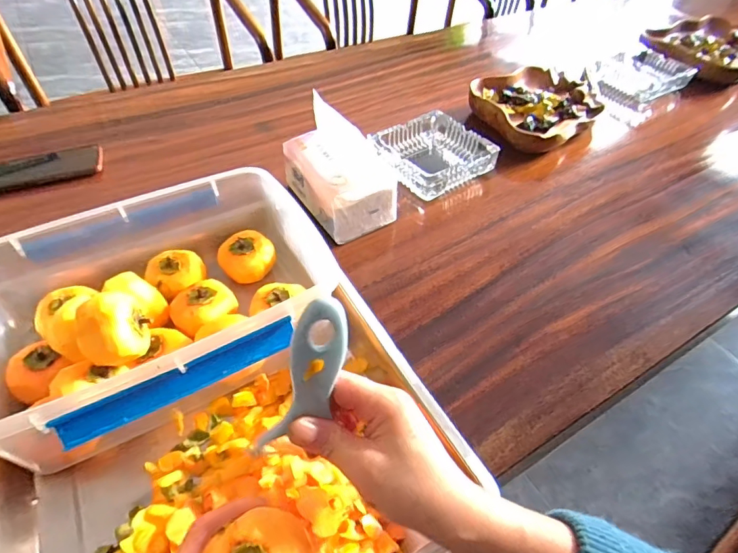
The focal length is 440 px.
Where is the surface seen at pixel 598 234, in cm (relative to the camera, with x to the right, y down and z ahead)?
(32.1, -5.8, 60.5)

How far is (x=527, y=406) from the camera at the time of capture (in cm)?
43.2

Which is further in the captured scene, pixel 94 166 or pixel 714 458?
pixel 714 458

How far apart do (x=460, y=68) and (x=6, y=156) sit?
840 mm

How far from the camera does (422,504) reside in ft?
0.80

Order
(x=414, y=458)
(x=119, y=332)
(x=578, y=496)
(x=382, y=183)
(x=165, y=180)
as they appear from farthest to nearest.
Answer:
(x=578, y=496)
(x=165, y=180)
(x=382, y=183)
(x=119, y=332)
(x=414, y=458)

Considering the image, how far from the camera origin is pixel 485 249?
1.915ft

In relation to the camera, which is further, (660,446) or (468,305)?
(660,446)

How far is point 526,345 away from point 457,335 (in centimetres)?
7.5

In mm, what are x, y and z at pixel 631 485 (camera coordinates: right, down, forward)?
(675, 535, 1109)

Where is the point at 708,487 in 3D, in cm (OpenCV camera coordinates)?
(90.2, 55.9, 113.5)

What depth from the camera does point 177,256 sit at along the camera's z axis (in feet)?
1.63

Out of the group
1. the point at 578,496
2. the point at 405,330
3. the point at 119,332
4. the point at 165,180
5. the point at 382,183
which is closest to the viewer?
the point at 119,332

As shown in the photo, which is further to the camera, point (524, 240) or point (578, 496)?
point (578, 496)

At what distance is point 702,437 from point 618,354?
1.05 m

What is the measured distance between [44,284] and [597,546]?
58.3 cm

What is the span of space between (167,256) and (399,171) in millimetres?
334

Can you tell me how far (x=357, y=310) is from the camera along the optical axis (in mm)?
452

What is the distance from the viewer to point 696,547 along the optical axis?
1.04 metres

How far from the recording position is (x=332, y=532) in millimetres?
322

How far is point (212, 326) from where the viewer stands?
436 millimetres

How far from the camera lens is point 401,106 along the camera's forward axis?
0.87 m

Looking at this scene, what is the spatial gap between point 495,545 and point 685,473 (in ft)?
4.08
